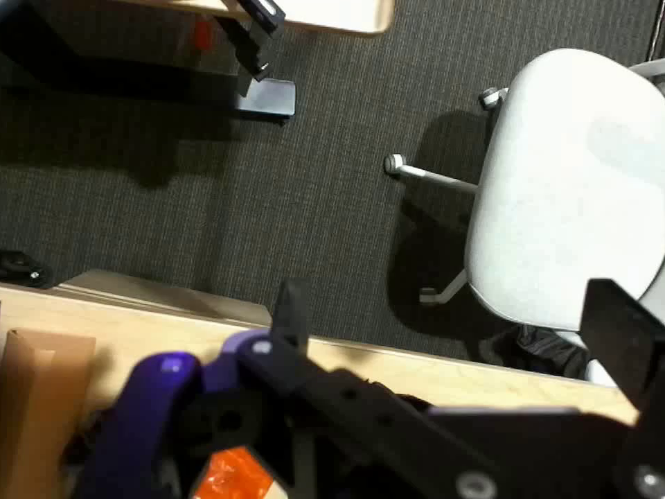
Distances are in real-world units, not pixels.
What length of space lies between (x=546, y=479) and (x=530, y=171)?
3.053 feet

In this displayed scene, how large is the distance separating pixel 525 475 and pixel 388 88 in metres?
1.35

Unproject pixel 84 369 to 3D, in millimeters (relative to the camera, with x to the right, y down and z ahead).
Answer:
(-232, 113, 486)

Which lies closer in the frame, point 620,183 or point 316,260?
point 620,183

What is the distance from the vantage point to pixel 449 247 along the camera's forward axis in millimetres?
1418

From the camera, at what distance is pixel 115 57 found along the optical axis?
1.17m

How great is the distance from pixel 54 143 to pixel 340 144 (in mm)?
667

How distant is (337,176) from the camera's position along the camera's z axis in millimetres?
1330

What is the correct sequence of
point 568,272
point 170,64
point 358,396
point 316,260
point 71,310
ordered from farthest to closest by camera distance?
point 316,260 → point 170,64 → point 568,272 → point 71,310 → point 358,396

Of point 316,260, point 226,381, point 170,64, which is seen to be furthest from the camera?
point 316,260

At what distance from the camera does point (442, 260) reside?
1414 mm

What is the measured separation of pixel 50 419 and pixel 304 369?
17.13 inches

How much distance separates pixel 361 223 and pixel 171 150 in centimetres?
50.6

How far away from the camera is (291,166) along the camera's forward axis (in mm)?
1302

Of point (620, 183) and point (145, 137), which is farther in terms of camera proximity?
point (145, 137)

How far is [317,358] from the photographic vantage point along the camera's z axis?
552mm

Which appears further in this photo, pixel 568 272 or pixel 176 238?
pixel 176 238

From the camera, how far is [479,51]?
1.39m

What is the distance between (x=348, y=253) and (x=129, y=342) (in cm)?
88.1

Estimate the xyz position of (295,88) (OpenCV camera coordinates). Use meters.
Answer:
(-0.093, -0.406, 1.286)

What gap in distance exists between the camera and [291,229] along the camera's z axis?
131.3 cm

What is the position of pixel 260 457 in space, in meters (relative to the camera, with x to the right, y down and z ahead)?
(-0.016, 0.046, 0.114)

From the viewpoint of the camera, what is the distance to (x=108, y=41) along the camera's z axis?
116.3 centimetres
